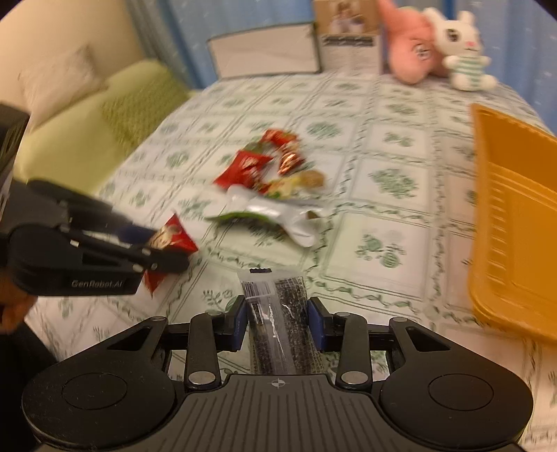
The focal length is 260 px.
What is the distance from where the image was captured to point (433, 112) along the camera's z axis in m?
0.318

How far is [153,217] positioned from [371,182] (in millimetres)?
251

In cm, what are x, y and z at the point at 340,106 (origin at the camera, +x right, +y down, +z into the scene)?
(10.1, -21.4, 36.6)

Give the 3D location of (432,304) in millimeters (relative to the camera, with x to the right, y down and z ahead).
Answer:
(114, 47, 165)

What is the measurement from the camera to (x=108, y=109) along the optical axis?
94.2cm

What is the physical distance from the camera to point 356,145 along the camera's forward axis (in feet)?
0.975

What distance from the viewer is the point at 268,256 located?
22.2cm

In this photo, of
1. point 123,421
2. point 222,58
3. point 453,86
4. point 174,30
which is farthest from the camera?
point 174,30

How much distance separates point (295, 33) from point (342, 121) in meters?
0.296

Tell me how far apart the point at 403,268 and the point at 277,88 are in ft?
1.459

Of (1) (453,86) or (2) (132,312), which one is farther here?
(1) (453,86)

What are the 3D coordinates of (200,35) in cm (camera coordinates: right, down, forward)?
(-38.0, -101.4, 95.1)

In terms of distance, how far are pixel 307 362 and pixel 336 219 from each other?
14.3 cm

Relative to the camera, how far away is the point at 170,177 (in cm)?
33.7

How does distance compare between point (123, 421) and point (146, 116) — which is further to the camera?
point (146, 116)

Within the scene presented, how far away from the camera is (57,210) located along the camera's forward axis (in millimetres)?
132

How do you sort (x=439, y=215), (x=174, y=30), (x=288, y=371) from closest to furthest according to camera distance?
1. (x=288, y=371)
2. (x=439, y=215)
3. (x=174, y=30)

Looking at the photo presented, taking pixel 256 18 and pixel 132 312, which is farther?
pixel 256 18

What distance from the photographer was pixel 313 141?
1.043 ft

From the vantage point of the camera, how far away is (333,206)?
0.243 m

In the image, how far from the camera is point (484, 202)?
5.20 inches

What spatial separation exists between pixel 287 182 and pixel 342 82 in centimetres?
33.6

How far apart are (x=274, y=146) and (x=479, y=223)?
25.9 centimetres
